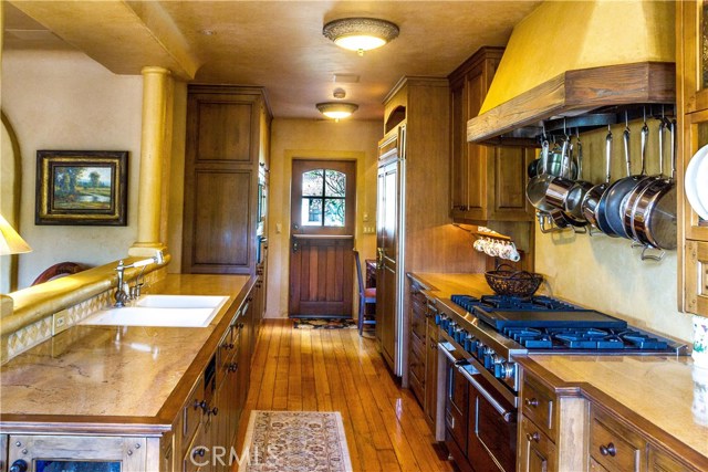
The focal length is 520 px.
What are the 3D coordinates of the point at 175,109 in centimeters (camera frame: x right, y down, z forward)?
(-159, -112, 464)

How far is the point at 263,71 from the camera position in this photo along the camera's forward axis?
170 inches

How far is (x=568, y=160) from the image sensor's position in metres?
2.66

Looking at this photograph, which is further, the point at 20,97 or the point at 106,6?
the point at 20,97

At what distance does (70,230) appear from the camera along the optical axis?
13.2 feet

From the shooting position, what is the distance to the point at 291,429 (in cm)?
333

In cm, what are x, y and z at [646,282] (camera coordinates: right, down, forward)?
(122, 19, 218)

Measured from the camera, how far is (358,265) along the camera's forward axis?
585 cm

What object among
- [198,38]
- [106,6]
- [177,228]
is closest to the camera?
[106,6]

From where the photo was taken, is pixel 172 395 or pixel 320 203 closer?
pixel 172 395

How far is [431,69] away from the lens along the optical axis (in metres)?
4.03

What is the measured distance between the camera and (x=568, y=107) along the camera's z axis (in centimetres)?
189

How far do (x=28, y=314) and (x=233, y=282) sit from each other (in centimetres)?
198

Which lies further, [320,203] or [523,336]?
[320,203]

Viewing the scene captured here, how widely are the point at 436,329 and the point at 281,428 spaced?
1181mm

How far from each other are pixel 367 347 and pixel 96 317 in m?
3.53

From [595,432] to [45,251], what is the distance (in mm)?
3955

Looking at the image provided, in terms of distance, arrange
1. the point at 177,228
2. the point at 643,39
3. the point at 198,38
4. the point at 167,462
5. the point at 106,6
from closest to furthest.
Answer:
the point at 167,462, the point at 643,39, the point at 106,6, the point at 198,38, the point at 177,228

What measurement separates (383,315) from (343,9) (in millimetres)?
2895

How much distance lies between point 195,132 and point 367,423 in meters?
2.94

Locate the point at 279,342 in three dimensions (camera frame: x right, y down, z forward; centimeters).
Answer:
(-81, 115, 562)

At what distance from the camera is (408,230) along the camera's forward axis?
4.18m

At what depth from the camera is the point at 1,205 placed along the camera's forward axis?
3885 millimetres
